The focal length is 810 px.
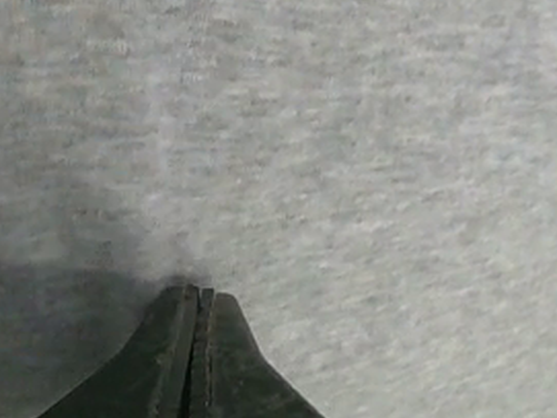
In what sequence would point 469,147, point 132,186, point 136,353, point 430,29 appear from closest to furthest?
point 136,353 < point 132,186 < point 430,29 < point 469,147

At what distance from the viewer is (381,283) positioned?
0.605 ft

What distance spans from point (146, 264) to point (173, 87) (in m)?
0.03

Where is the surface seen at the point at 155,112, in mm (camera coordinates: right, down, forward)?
(-20, -16, 131)

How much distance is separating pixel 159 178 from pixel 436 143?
69 mm

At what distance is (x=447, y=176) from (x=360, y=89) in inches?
1.49

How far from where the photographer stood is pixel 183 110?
5.28 inches

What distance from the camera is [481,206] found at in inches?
7.73

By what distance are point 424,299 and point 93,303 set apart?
90mm

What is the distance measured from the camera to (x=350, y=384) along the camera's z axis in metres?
0.19

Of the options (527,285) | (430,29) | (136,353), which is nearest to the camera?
(136,353)

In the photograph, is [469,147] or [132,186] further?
[469,147]

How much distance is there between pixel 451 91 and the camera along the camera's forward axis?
0.17 metres

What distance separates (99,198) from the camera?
13.0cm

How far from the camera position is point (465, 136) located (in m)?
0.18

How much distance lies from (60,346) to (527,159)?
0.400 ft

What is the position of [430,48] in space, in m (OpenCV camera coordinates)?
(0.030, -0.032, 0.164)

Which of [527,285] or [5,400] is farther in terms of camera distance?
[527,285]

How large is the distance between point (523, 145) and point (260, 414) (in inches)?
5.15

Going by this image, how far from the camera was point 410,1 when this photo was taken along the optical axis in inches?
6.13

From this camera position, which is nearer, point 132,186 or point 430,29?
point 132,186

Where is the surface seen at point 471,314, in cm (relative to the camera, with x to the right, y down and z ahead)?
(5.0, 2.7, 21.3)

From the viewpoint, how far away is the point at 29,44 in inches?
4.48
